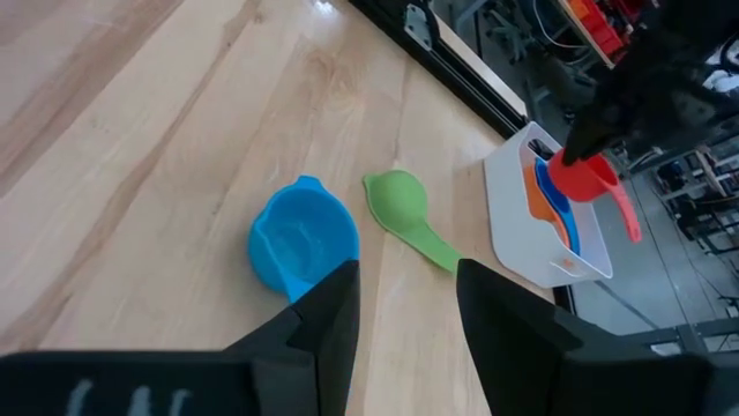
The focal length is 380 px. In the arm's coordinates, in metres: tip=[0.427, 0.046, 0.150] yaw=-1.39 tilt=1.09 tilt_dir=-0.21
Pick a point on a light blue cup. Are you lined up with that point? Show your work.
Light blue cup: pixel (304, 236)
Spot straight below the gripper: (229, 365)
Offset right in the picture ≈ 0.033 m
Offset up in the picture ≈ 0.092 m
Picture right, in the arm's axes = (cos(yaw), sin(yaw)) = (cos(-1.39), sin(-1.39)) = (0.180, -0.984)
Picture up, in the arm's axes = (-sin(yaw), cos(yaw)) = (0.984, 0.180)
Move = offset right × picture right + offset up × picture up = 0.033 × (0.180, -0.984) + 0.092 × (0.984, 0.180) = (0.096, -0.016) m
Goal = tip + move = (0.427, 0.046) + (0.096, -0.016) = (0.523, 0.030) m
Length of the move = √(0.096² + (-0.016)²) = 0.097 m
Lined up (within 0.02 m)? 0.097 ≥ 0.02, so no
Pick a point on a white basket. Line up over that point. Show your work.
White basket: pixel (532, 252)
Spot straight below the gripper: (229, 365)
Offset right in the picture ≈ 0.295 m
Offset up in the picture ≈ 0.151 m
Picture right, in the arm's axes = (cos(yaw), sin(yaw)) = (cos(-1.39), sin(-1.39)) = (0.180, -0.984)
Picture up, in the arm's axes = (-sin(yaw), cos(yaw)) = (0.984, 0.180)
Move = offset right × picture right + offset up × picture up = 0.295 × (0.180, -0.984) + 0.151 × (0.984, 0.180) = (0.202, -0.263) m
Goal = tip + move = (0.427, 0.046) + (0.202, -0.263) = (0.629, -0.217) m
Length of the move = √(0.202² + (-0.263)²) = 0.332 m
Already lined up (within 0.02 m)? 0.332 ≥ 0.02, so no
